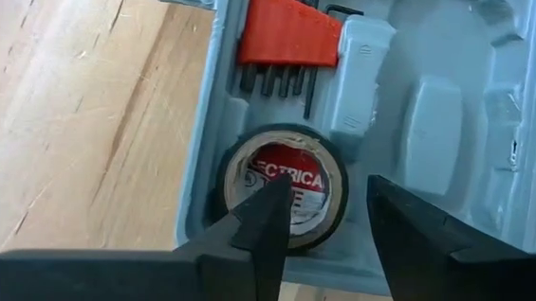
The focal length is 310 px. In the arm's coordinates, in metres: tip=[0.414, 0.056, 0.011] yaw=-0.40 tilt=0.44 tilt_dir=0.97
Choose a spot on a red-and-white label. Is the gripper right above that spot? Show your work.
Red-and-white label: pixel (295, 162)
Going straight down, the gripper lands at: (327, 186)
Offset right in the picture ≈ -0.012 m
Offset up in the picture ≈ 0.009 m
Picture right, in the arm's axes = (cos(yaw), sin(yaw)) = (cos(-0.40), sin(-0.40)) = (0.921, -0.389)
Picture up, in the arm's axes = (-sin(yaw), cos(yaw)) = (0.389, 0.921)
Move = offset right · picture right + offset up · picture up = -0.012 · (0.921, -0.389) + 0.009 · (0.389, 0.921) = (-0.008, 0.013) m
Target = tip + move = (0.414, 0.056) + (-0.008, 0.013) = (0.406, 0.069) m
Length of the move = √((-0.008)² + 0.013²) = 0.015 m
Lined up (within 0.02 m)? 0.015 < 0.02, so yes
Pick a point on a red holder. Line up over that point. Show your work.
Red holder: pixel (289, 28)
Going straight down, the gripper lands at: (327, 186)
Offset right in the picture ≈ -0.014 m
Offset up in the picture ≈ 0.055 m
Picture right, in the arm's axes = (cos(yaw), sin(yaw)) = (cos(-0.40), sin(-0.40)) = (0.921, -0.389)
Picture up, in the arm's axes = (-sin(yaw), cos(yaw)) = (0.389, 0.921)
Move = offset right · picture right + offset up · picture up = -0.014 · (0.921, -0.389) + 0.055 · (0.389, 0.921) = (0.009, 0.056) m
Target = tip + move = (0.414, 0.056) + (0.009, 0.056) = (0.423, 0.112) m
Length of the move = √(0.009² + 0.056²) = 0.057 m
Already lined up (within 0.02 m)? 0.057 ≥ 0.02, so no
